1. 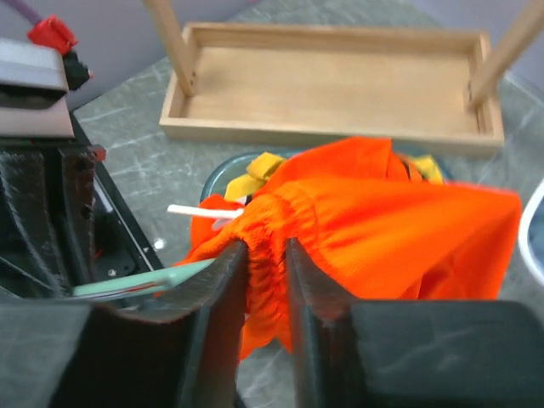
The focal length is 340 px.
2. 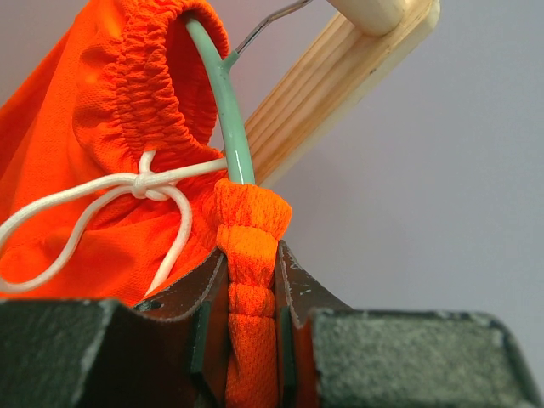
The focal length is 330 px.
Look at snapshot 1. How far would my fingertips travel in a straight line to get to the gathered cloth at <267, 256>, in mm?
6 mm.
